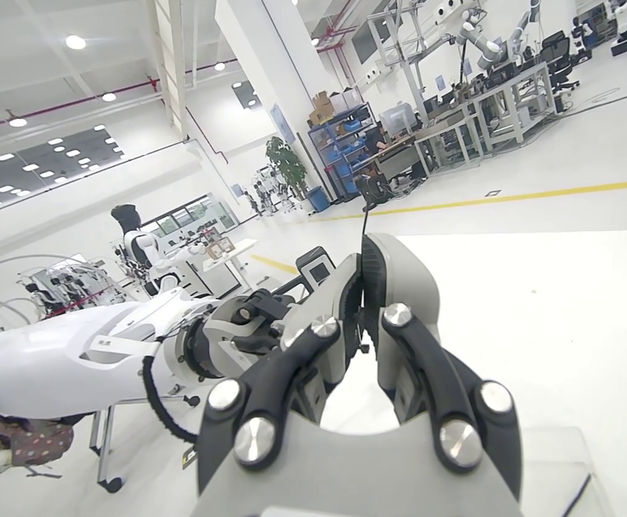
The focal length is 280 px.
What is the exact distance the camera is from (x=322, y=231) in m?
4.021

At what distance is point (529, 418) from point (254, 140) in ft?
23.668

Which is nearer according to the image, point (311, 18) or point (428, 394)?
point (428, 394)

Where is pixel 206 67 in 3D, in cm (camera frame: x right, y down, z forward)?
(-223.5, -418.3, 630.9)

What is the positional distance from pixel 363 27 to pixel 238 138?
374.1cm

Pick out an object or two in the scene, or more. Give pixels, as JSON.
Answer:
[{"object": "zip tie", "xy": [365, 223]}]

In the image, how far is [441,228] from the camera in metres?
2.290

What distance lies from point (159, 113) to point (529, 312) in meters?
8.122

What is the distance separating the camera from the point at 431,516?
0.156 feet

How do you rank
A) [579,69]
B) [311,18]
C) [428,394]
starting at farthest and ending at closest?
[311,18], [579,69], [428,394]

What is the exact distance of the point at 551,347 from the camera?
282 millimetres

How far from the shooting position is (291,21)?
4.174 metres

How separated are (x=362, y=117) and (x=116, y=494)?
15.575 ft

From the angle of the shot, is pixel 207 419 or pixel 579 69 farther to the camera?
pixel 579 69

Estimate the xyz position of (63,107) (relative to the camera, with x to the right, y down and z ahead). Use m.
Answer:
(-4.779, -2.989, 6.232)

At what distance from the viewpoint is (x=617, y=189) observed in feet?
4.683

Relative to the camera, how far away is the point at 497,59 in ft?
8.920

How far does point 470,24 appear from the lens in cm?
274.4
